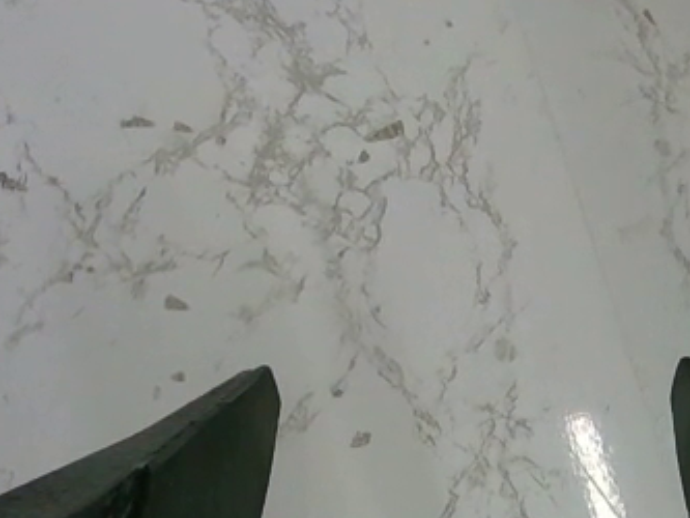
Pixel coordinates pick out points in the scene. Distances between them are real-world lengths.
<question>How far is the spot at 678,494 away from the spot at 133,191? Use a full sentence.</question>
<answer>From the spot at 678,494 to the spot at 133,191 it is 12.7 in.</answer>
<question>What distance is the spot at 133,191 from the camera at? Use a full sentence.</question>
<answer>Seen from the camera, the spot at 133,191 lies at a depth of 15.5 in.</answer>
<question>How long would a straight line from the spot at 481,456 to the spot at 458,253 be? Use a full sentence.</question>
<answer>The spot at 458,253 lies at a distance from the spot at 481,456 of about 4.3 in.</answer>
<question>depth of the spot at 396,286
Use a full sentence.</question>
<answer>The z-distance from the camera to the spot at 396,286 is 16.4 in.</answer>
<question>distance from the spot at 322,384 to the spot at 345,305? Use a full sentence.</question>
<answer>From the spot at 322,384 to the spot at 345,305 it is 1.6 in.</answer>
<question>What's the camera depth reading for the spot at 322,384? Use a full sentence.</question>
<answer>The camera sees the spot at 322,384 at a depth of 15.2 in.</answer>
